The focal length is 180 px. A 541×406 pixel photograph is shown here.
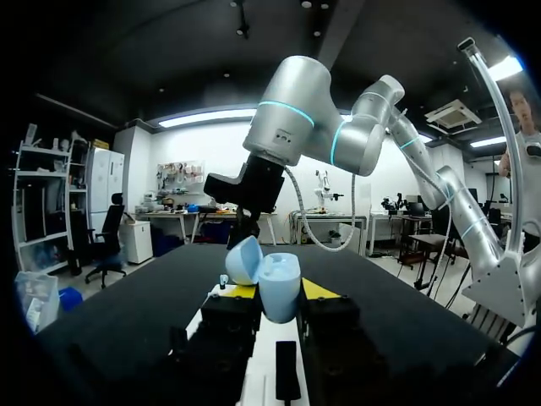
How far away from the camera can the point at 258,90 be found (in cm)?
267.8

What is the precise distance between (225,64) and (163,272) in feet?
10.631

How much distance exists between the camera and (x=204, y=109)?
268.9 cm

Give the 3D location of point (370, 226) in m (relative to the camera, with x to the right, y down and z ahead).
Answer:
(1.596, 0.241, 2.963)

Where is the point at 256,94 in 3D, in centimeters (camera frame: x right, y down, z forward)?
(-48.7, -219.7, 274.9)

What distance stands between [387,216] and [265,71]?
322.6cm

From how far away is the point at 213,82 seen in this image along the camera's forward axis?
7.924ft

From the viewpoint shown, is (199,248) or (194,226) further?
(194,226)

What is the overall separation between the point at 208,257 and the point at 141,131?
12.797ft

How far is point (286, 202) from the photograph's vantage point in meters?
3.140

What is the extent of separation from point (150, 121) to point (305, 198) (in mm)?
3627

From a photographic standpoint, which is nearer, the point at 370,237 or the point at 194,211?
the point at 194,211

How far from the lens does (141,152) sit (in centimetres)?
271.2

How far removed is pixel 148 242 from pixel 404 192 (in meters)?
5.016

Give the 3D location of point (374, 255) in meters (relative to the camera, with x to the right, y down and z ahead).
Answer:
(1.620, 0.762, 2.814)

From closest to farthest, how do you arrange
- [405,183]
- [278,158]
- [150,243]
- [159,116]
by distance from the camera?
[278,158], [150,243], [159,116], [405,183]

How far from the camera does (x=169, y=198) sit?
2999 mm

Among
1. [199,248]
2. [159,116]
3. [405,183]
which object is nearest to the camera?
[199,248]

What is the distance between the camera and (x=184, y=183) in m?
3.041

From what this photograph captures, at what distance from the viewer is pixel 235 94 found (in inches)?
106.13

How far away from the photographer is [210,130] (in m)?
3.054

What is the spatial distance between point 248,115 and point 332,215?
2159mm
